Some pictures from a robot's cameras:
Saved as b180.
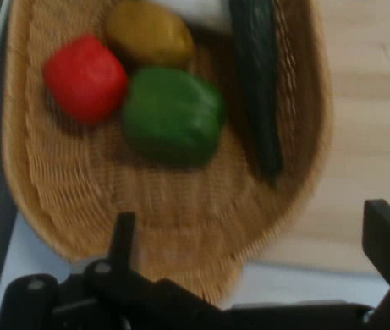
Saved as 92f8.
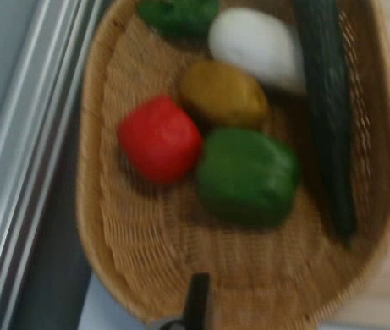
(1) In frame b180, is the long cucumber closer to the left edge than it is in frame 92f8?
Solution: yes
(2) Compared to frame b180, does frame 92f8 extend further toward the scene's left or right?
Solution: left
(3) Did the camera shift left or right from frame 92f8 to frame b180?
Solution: right
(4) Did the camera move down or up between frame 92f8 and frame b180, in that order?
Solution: down
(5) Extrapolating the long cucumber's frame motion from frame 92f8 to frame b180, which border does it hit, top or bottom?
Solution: top
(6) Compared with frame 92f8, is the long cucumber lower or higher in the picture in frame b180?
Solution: higher
